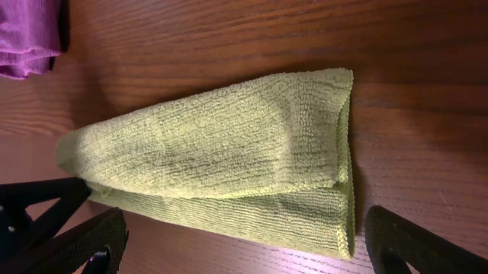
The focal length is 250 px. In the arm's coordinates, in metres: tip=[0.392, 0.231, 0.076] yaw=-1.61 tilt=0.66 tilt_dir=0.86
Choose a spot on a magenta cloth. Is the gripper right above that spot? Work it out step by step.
Magenta cloth: pixel (29, 33)
Going straight down, the gripper lands at: (291, 194)
Offset right in the image ≈ -0.333 m
Offset up in the image ≈ 0.152 m
Image right, in the arm's axes = (cos(yaw), sin(yaw)) = (cos(-1.61), sin(-1.61)) = (-0.039, -0.999)
Image up, in the arm's axes = (-sin(yaw), cos(yaw)) = (0.999, -0.039)
Move = offset right × image right + offset up × image up = -0.333 × (-0.039, -0.999) + 0.152 × (0.999, -0.039) = (0.165, 0.327) m
Goal = tip + move = (0.392, 0.231) + (0.165, 0.327) = (0.557, 0.558) m
Distance to move = √(0.165² + 0.327²) = 0.366 m
Lined up (within 0.02 m)? 0.366 ≥ 0.02, so no
